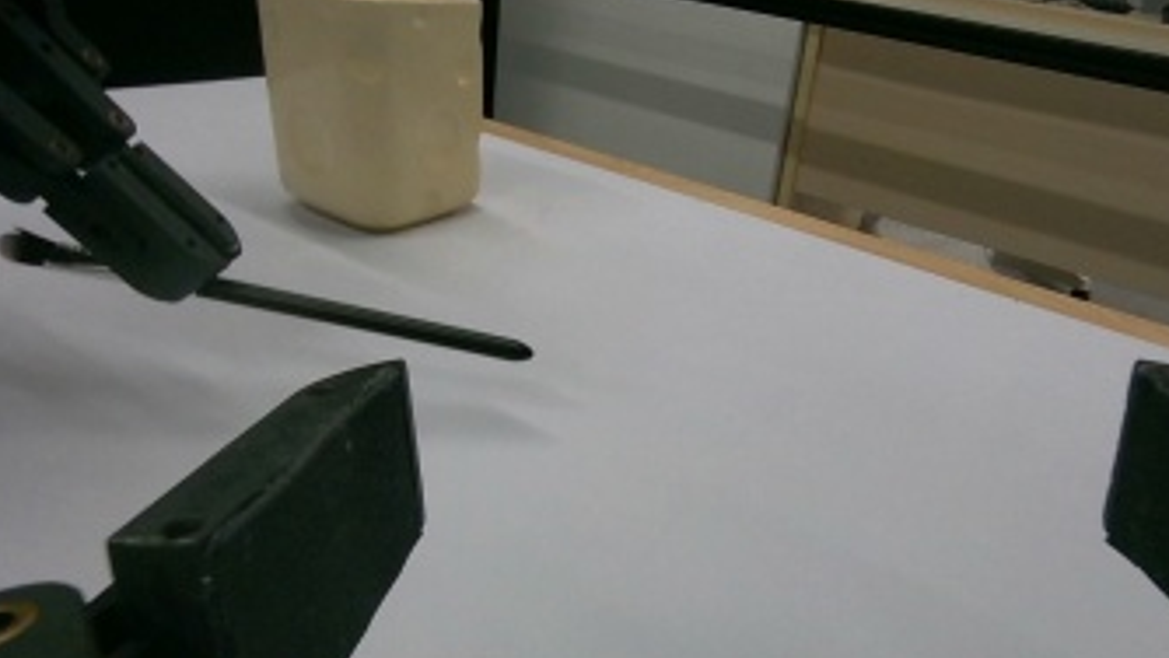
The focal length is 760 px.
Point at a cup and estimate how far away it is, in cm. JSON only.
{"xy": [372, 75], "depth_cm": 33.6}
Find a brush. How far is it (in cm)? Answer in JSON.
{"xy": [435, 334], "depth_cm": 25.2}
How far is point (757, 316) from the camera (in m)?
0.351
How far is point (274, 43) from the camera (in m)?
0.349
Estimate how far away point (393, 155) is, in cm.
35.8
